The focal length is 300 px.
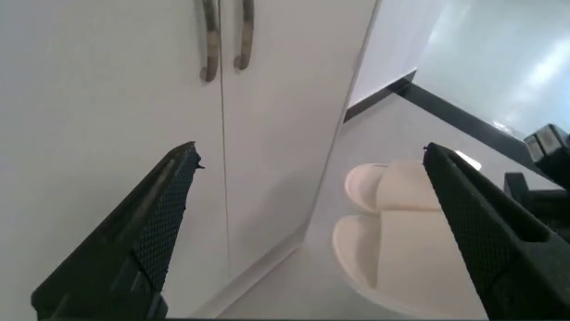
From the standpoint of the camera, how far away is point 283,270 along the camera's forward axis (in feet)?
2.374

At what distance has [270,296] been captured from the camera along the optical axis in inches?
26.39

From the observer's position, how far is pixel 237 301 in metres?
0.654

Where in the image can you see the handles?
(209, 39)

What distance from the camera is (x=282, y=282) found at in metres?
0.702
